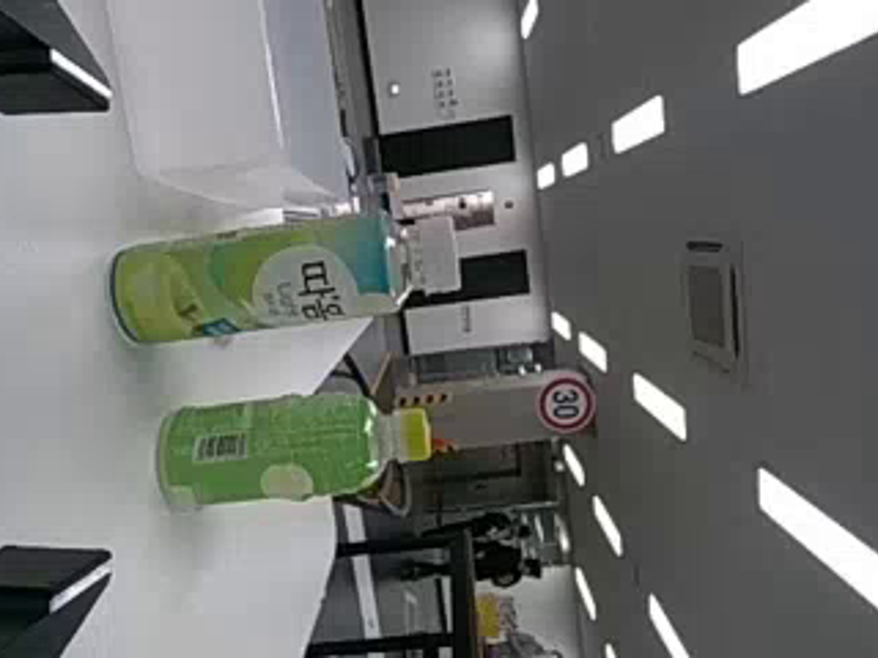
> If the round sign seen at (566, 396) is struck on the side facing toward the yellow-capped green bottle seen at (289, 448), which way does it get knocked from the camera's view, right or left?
right
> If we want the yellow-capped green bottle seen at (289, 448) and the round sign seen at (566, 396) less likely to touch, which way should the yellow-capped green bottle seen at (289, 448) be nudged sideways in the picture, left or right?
left
